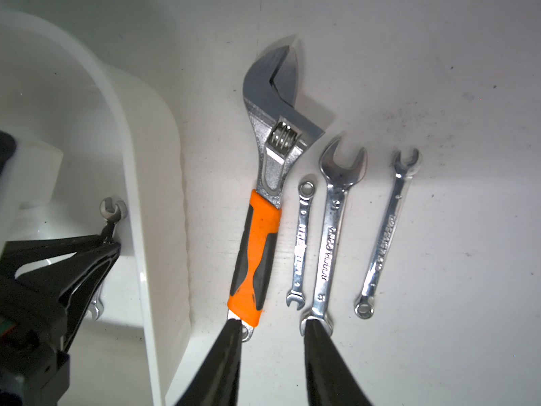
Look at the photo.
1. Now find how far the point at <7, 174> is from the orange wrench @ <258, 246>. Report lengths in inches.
5.0 inches.
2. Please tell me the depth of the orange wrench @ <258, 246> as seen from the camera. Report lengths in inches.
6.1 inches.
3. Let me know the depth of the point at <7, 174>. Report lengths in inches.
3.9 inches.
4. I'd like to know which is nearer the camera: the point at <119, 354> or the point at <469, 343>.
The point at <469, 343>.
